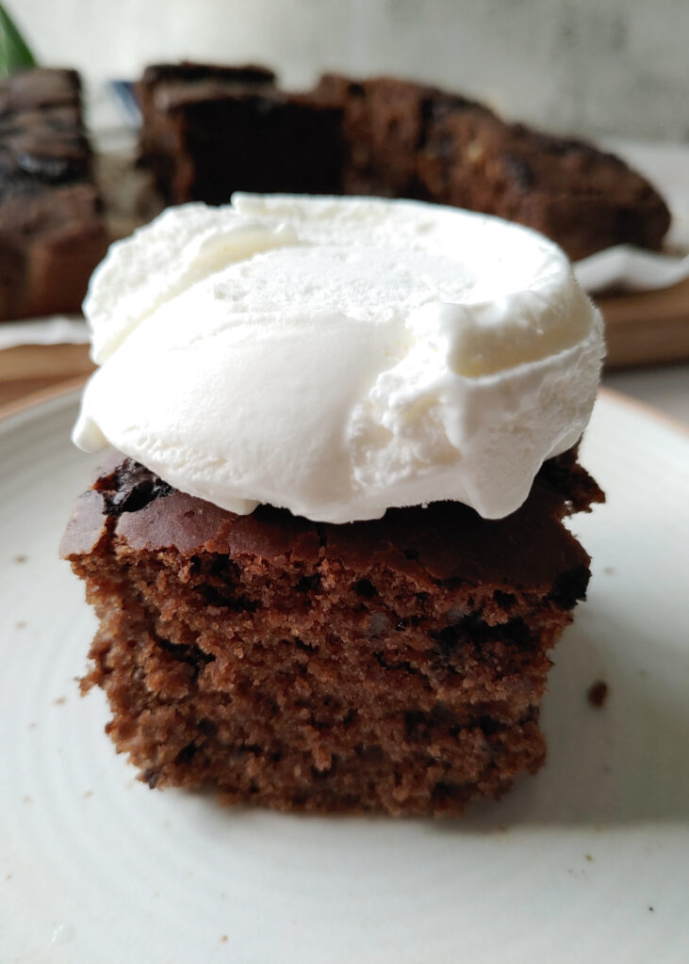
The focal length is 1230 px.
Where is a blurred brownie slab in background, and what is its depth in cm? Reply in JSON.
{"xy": [386, 152], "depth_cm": 35.1}
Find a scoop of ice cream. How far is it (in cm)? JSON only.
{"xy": [339, 357], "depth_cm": 13.5}
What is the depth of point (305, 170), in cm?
37.6
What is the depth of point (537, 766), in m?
0.16
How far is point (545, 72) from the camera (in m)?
0.46
